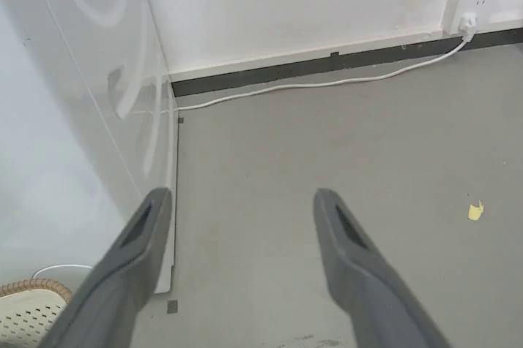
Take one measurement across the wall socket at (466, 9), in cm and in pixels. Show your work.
Physical size ≈ 11.5 cm
Endpoints: (445, 11), (497, 7)
Apparent size = sqrt((497 - 445)^2 + (11 - 7)^2) = 52 px
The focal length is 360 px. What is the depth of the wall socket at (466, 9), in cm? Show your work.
Depth = focal length * physical size / apparent size = 360 * 11.5 / 52 = 79.6 cm
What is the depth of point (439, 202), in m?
0.60
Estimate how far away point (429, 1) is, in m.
0.79
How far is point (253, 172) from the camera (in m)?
0.71
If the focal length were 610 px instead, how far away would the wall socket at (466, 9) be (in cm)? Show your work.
Depth = focal length * physical size / apparent size = 610 * 11.5 / 52 = 134.9 cm
